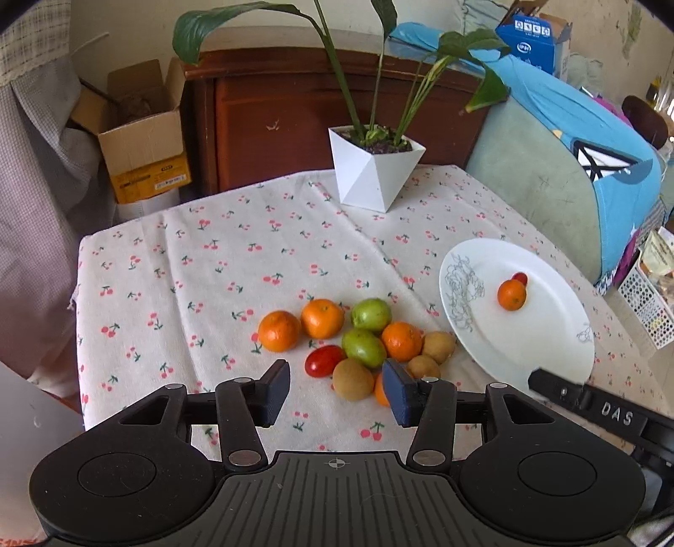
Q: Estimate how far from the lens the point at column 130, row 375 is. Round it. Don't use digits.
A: Nineteen centimetres.
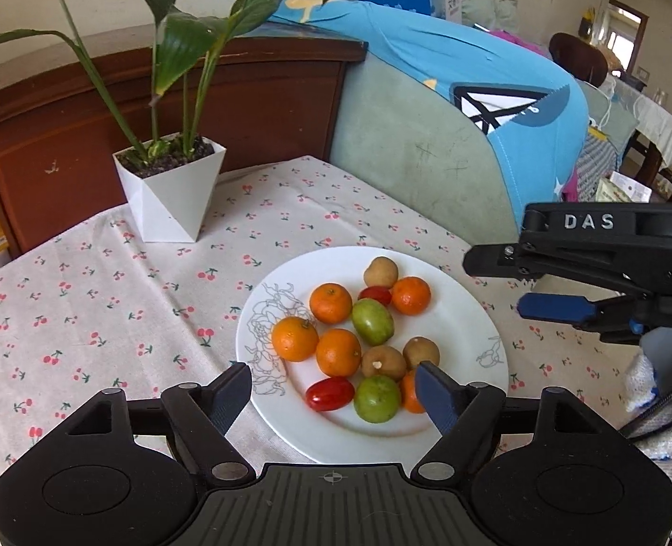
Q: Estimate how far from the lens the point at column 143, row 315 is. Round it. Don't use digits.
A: Twenty-four centimetres.
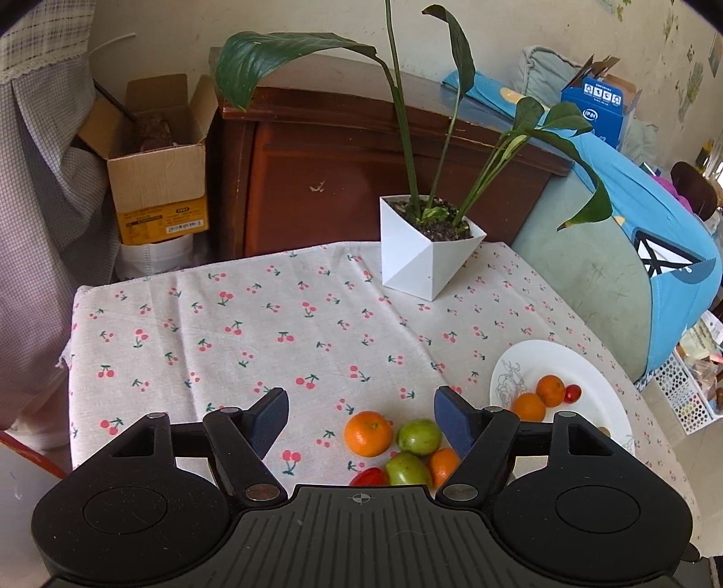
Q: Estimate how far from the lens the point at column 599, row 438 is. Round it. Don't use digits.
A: Seven centimetres.
